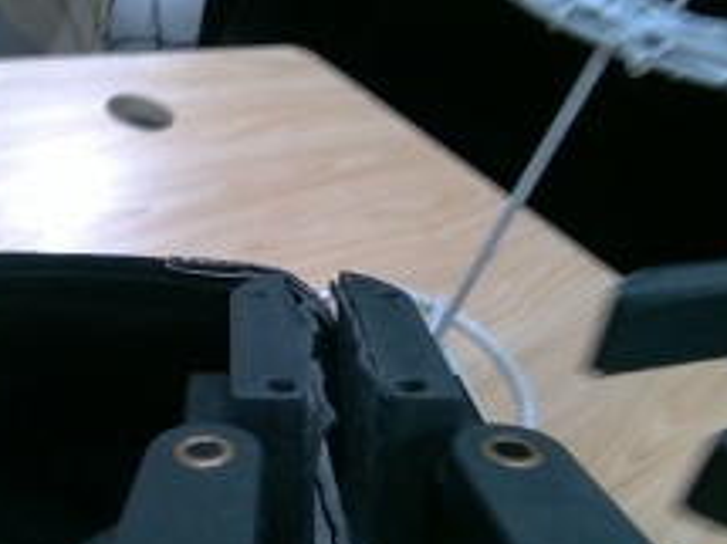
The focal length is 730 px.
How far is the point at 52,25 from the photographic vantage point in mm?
1565

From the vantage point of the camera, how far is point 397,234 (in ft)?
1.683

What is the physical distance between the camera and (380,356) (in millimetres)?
86

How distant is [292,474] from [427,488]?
1.5 centimetres

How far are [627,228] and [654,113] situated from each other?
0.152 meters

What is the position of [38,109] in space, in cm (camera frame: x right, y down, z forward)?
(-21.4, -10.8, 45.9)

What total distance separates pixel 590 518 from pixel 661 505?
0.375 metres

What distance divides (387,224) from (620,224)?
0.625m

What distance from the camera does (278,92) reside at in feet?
2.054

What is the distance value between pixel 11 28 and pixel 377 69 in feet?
3.197

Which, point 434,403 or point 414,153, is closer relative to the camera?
point 434,403

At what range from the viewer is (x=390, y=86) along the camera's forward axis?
1.269 m

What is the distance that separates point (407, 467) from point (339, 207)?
1.426 feet

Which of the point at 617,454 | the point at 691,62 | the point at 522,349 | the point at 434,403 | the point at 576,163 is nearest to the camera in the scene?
the point at 434,403

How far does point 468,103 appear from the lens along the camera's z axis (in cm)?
116.0

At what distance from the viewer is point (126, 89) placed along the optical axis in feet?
1.730

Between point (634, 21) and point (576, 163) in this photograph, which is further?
point (576, 163)

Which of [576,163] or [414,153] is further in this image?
[576,163]

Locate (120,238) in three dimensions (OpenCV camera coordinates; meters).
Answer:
(-0.135, -0.019, 0.391)

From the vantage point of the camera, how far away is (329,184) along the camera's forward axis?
530mm

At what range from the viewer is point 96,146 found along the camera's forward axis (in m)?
0.452

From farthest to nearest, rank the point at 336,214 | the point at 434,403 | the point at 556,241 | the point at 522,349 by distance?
1. the point at 556,241
2. the point at 336,214
3. the point at 522,349
4. the point at 434,403

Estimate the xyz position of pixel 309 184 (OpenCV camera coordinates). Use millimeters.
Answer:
(-40, -62, 520)
